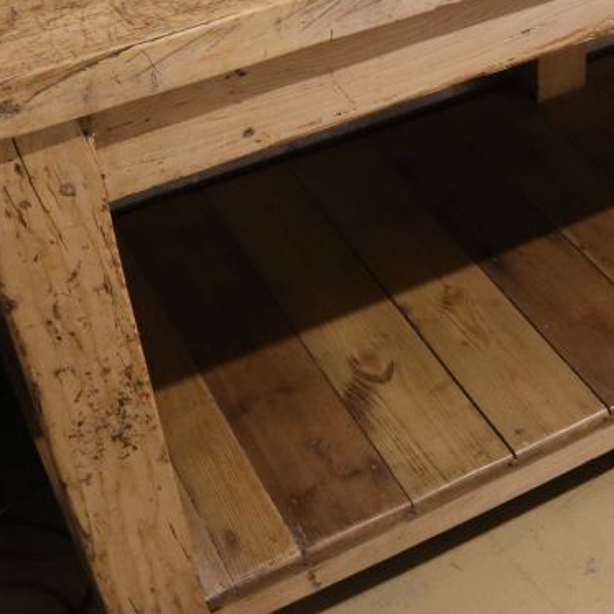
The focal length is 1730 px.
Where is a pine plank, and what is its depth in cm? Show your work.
Pixel: (264, 379)
Edges: (155, 204), (362, 534)
Apparent size = √((362 - 155)² + (534 - 204)²) = 390 px
Real size ≈ 48.7 cm
Depth = focal length · real size / apparent size = 1730 · 48.7 / 390 = 216.0 cm
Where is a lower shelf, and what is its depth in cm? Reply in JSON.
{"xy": [563, 274], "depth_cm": 235.2}
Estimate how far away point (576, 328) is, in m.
2.265
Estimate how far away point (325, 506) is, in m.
2.024
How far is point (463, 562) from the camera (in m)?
2.288
